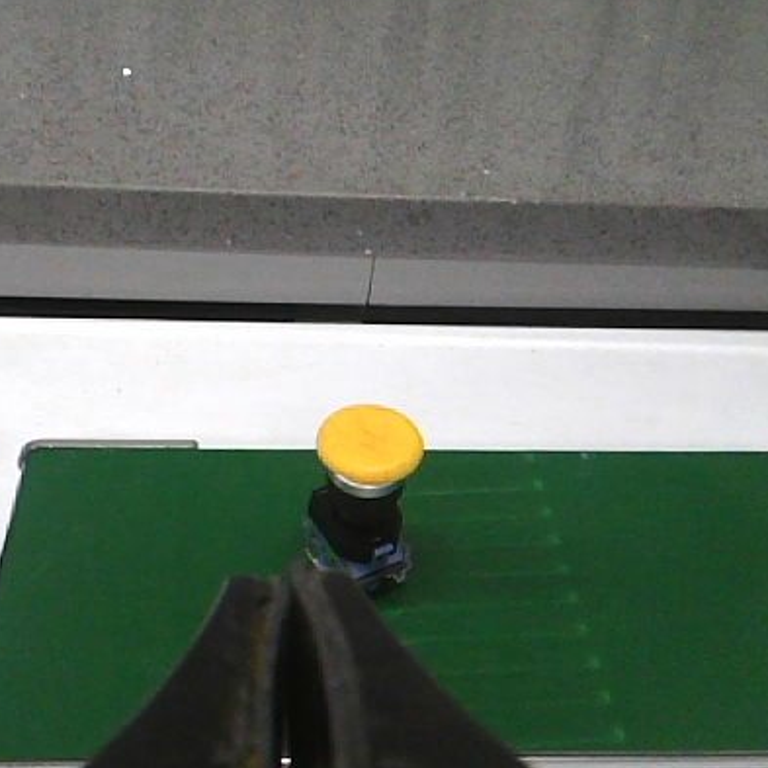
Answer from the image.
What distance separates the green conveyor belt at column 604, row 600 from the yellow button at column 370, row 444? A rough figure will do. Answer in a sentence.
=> The distance from the green conveyor belt at column 604, row 600 to the yellow button at column 370, row 444 is 122 mm.
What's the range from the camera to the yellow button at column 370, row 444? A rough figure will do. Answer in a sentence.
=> The camera sees the yellow button at column 370, row 444 at a depth of 348 mm.
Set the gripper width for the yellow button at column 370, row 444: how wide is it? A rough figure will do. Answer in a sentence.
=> The real-world width of the yellow button at column 370, row 444 is close to 38 mm.
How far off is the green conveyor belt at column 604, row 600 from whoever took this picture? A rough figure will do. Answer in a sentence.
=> From the viewpoint of this photo, the green conveyor belt at column 604, row 600 is 385 mm away.
